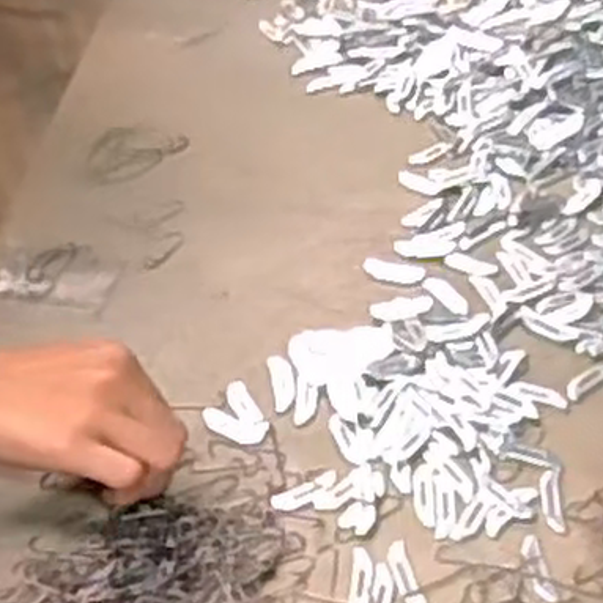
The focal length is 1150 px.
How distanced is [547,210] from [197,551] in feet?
1.058

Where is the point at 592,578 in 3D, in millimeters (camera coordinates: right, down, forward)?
(138, 132, 551)

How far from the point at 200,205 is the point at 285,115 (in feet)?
0.348

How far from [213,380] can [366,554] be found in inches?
5.39

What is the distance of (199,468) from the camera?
23.62 inches

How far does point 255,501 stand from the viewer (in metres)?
0.586

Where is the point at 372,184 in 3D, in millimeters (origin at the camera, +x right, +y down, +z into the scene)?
(47, -77, 757)

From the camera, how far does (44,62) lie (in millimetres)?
1083

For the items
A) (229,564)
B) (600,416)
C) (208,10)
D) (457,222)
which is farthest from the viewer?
(208,10)

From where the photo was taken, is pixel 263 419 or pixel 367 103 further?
pixel 367 103

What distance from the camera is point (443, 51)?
83.3 centimetres

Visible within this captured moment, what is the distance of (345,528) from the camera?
1.888ft

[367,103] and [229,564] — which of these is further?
[367,103]

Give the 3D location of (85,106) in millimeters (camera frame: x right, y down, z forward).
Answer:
(-154, -140, 822)

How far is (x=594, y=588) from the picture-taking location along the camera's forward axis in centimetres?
54.7

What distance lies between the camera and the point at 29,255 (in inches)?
28.32

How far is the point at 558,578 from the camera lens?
55.2 centimetres

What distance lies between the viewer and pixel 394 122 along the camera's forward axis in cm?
79.7

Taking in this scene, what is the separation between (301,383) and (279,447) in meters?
0.042

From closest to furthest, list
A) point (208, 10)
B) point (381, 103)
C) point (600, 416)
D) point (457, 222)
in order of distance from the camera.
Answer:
point (600, 416), point (457, 222), point (381, 103), point (208, 10)

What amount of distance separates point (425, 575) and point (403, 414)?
0.310 ft

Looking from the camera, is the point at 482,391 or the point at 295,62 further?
the point at 295,62

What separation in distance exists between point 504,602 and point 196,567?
5.76 inches
